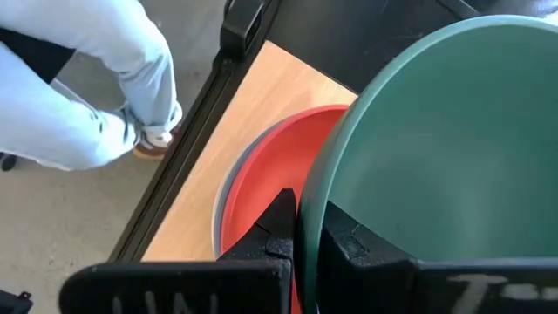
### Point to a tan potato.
Not in the image.

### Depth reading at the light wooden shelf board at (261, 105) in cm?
26.8 cm.

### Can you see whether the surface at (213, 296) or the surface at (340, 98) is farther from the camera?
The surface at (340, 98).

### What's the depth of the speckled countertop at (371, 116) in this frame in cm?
No speckled countertop in view.

